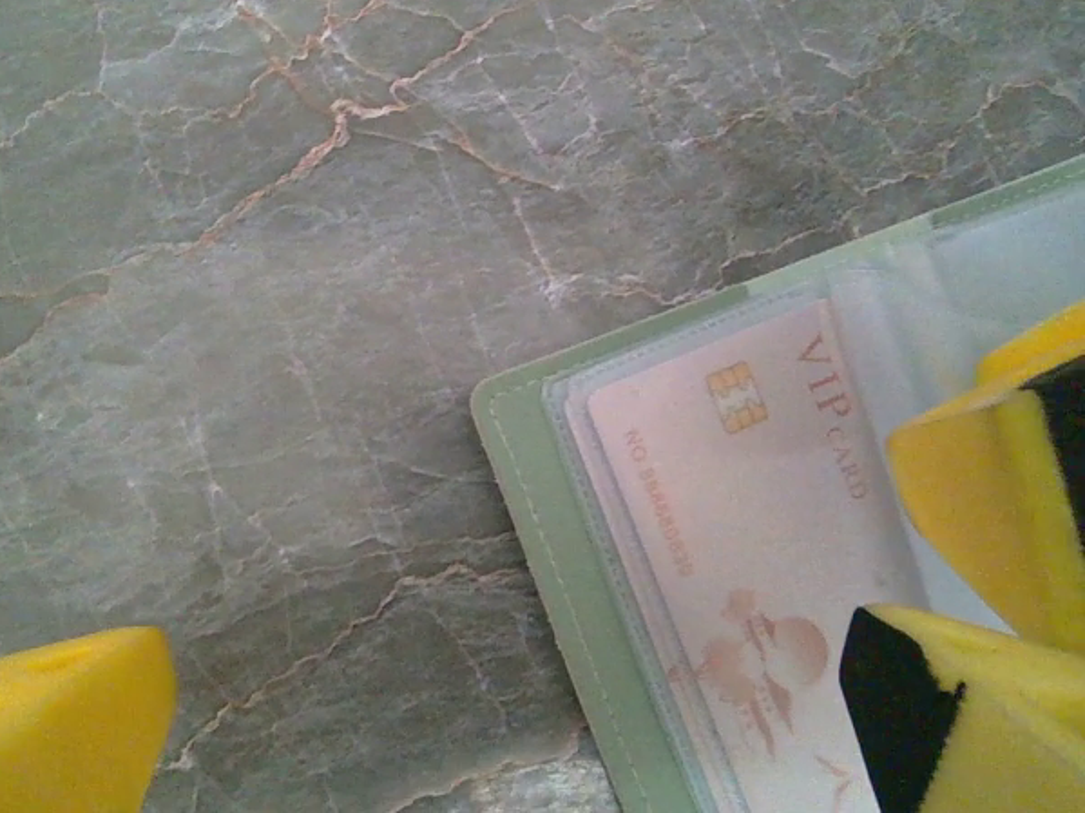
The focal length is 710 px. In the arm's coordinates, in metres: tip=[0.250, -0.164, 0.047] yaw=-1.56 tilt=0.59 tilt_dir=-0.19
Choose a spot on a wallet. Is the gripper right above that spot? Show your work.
Wallet: pixel (689, 460)
Going straight down, the gripper lands at: (481, 594)
Offset right in the picture ≈ 0.036 m
Offset up in the picture ≈ 0.024 m
Picture right, in the arm's axes = (cos(yaw), sin(yaw)) = (cos(-1.56), sin(-1.56)) = (0.011, -1.000)
Picture up, in the arm's axes = (-sin(yaw), cos(yaw)) = (1.000, 0.011)
Move = offset right * picture right + offset up * picture up = 0.036 * (0.011, -1.000) + 0.024 * (1.000, 0.011) = (0.024, -0.036) m
Target = tip + move = (0.250, -0.164) + (0.024, -0.036) = (0.274, -0.200) m
Length of the move = sqrt(0.024^2 + (-0.036)^2) = 0.043 m
Lined up (within 0.02 m)? 0.043 >= 0.02, so no
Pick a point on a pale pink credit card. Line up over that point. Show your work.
Pale pink credit card: pixel (741, 449)
Going straight down, the gripper lands at: (481, 594)
Offset right in the picture ≈ 0.046 m
Offset up in the picture ≈ 0.026 m
Picture right, in the arm's axes = (cos(yaw), sin(yaw)) = (cos(-1.56), sin(-1.56)) = (0.011, -1.000)
Picture up, in the arm's axes = (-sin(yaw), cos(yaw)) = (1.000, 0.011)
Move = offset right * picture right + offset up * picture up = 0.046 * (0.011, -1.000) + 0.026 * (1.000, 0.011) = (0.027, -0.046) m
Target = tip + move = (0.250, -0.164) + (0.027, -0.046) = (0.277, -0.210) m
Length of the move = sqrt(0.027^2 + (-0.046)^2) = 0.053 m
Lined up already (within 0.02 m)? 0.053 >= 0.02, so no
